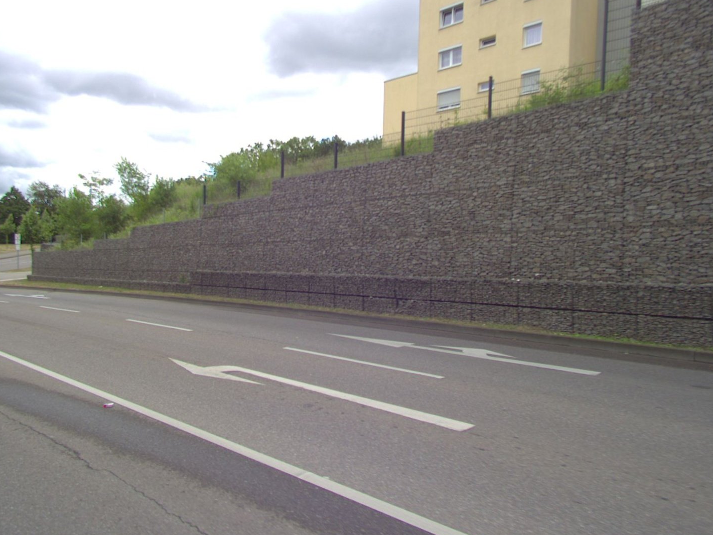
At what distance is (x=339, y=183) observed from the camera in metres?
14.0

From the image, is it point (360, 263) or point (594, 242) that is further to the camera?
point (360, 263)

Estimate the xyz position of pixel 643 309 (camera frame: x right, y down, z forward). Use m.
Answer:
(4.68, 0.67, 8.87)

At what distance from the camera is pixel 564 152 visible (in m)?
10.2

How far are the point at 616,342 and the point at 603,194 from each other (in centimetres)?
257

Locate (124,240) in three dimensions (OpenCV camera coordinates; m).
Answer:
(-12.55, -1.40, 25.87)

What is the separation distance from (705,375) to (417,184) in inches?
271

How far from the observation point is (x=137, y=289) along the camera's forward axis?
20.6 meters

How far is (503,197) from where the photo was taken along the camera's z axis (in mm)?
10797

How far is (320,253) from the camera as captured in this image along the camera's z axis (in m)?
14.3

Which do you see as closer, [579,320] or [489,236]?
[579,320]

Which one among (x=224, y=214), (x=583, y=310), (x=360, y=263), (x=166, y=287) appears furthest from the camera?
(x=166, y=287)

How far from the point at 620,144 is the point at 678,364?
3.91m

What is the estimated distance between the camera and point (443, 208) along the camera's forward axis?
11805 millimetres

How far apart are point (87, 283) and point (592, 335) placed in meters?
23.1

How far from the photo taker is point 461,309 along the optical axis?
36.0ft

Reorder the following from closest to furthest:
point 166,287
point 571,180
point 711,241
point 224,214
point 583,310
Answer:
point 711,241 → point 583,310 → point 571,180 → point 224,214 → point 166,287

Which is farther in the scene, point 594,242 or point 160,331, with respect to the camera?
point 160,331

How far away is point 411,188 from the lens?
490 inches

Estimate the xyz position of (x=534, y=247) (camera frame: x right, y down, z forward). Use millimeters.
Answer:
(3490, -384, 10394)

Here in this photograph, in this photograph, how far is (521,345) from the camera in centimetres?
921

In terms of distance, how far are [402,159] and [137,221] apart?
23.6m

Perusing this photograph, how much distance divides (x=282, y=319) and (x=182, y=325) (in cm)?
253
